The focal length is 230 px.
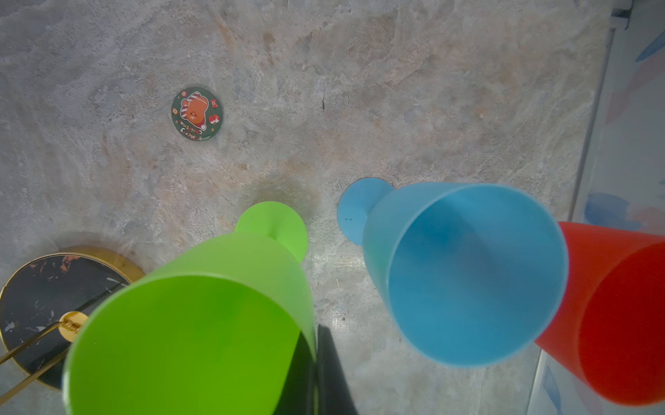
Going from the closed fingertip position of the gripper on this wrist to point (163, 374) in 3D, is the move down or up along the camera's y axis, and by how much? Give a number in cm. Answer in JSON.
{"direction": "down", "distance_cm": 1.9}

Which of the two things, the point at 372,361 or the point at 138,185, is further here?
the point at 372,361

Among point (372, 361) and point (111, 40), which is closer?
point (111, 40)

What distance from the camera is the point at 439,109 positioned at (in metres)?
0.261

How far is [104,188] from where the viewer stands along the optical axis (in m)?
0.246

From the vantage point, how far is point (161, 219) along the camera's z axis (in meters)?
0.255

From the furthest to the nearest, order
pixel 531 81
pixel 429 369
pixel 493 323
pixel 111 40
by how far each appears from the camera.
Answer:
pixel 429 369 > pixel 531 81 > pixel 111 40 > pixel 493 323

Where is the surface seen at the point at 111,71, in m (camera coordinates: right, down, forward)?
(-0.206, -0.127, 0.232)

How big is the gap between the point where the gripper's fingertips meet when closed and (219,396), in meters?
0.060

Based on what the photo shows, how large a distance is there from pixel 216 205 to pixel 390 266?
0.696 feet

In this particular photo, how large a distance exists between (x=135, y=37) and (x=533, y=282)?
0.366 metres

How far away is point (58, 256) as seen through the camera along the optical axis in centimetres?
23.1

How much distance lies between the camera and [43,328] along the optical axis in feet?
0.789

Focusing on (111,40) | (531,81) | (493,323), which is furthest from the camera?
(531,81)

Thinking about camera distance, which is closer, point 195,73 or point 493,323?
point 493,323

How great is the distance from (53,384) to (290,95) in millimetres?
387

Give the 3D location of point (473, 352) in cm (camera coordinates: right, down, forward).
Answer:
(7.8, 6.7, 11.6)

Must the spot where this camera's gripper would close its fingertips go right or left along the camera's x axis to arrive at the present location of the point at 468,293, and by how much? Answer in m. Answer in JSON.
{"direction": "right", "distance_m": 0.092}

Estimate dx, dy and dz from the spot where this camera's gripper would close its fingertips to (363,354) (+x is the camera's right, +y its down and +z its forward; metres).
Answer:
(0.058, 0.125, 0.202)

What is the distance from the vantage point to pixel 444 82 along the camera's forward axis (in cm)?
25.7

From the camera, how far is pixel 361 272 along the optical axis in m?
0.281

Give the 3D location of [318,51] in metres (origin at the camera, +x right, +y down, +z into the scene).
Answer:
(0.001, -0.153, 0.244)

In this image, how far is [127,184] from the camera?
0.812 feet

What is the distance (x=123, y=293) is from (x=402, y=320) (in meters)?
0.118

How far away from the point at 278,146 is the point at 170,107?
0.115 m

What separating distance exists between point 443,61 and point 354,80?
101mm

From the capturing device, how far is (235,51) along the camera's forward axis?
238 mm
